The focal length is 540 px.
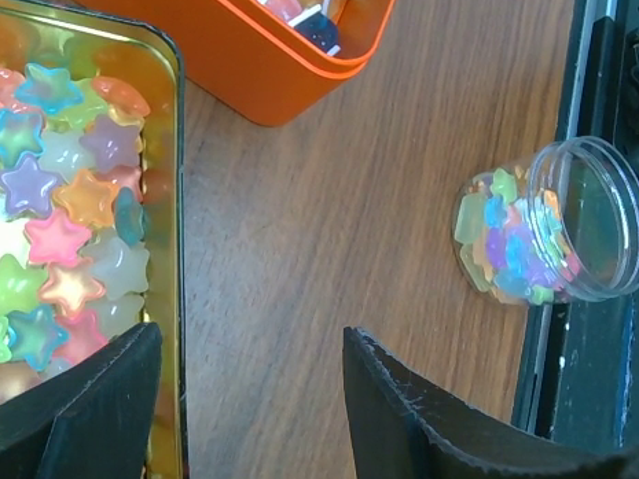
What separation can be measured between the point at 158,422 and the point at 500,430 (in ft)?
0.405

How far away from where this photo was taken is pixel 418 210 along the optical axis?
0.291 meters

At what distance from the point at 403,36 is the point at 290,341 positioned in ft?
0.613

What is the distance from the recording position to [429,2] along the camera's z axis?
0.328m

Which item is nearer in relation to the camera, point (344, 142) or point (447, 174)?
point (344, 142)

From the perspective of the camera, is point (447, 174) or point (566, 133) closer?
point (447, 174)

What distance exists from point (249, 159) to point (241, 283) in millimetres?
55

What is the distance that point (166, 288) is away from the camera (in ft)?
0.549

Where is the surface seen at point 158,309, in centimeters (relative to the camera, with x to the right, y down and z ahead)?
(-5.3, 2.3, 17.4)

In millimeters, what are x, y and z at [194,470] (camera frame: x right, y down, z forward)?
(-48, 88, 199)

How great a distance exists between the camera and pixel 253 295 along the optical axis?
8.92 inches

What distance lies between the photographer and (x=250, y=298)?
0.225 metres

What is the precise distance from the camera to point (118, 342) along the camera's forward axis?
0.404 feet

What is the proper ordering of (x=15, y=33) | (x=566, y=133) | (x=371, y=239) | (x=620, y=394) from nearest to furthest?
(x=15, y=33) → (x=371, y=239) → (x=620, y=394) → (x=566, y=133)

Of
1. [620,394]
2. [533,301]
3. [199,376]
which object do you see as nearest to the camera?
[199,376]

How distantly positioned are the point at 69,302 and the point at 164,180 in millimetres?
52

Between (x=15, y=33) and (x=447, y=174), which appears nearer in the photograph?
(x=15, y=33)

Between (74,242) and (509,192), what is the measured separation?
8.42 inches

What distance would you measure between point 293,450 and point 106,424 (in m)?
0.141

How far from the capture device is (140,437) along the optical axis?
0.124 metres

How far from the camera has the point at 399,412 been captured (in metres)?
0.088

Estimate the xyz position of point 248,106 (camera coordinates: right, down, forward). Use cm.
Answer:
(-3.1, -5.7, 23.0)

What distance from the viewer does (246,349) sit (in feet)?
0.722
